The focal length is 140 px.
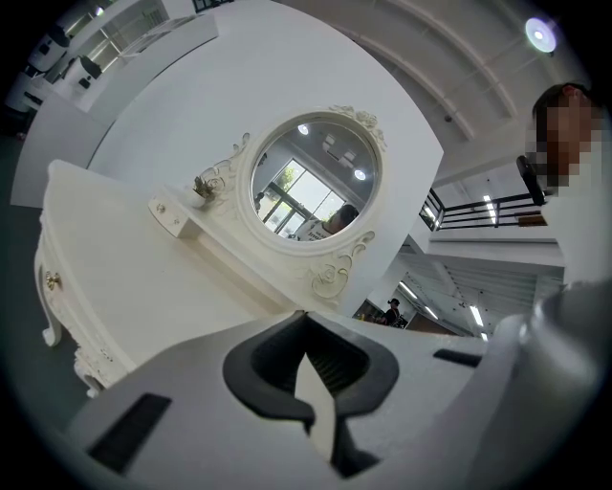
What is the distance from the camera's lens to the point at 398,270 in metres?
3.680

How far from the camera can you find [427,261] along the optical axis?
2.631 m

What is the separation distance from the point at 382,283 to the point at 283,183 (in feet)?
13.194

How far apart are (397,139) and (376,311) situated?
4171 mm

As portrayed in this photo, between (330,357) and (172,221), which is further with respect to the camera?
(172,221)

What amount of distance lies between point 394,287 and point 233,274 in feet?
14.667

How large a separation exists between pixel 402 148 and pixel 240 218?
76.2cm

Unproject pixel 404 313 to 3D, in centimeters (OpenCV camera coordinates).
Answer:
(319.2, 227.6, 385.7)

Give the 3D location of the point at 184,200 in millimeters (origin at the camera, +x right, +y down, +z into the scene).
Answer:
(-367, -129, 352)

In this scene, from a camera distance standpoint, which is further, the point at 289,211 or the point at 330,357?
the point at 289,211

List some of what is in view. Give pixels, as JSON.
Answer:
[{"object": "table", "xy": [125, 258]}]

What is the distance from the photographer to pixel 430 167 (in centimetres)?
59.3

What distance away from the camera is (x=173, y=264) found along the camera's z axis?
0.799 ft

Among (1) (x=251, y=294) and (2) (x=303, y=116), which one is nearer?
(1) (x=251, y=294)

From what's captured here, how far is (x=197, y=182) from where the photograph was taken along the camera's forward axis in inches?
14.06

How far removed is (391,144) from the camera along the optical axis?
1.672ft

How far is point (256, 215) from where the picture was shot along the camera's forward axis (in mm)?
465

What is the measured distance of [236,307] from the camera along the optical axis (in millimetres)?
296
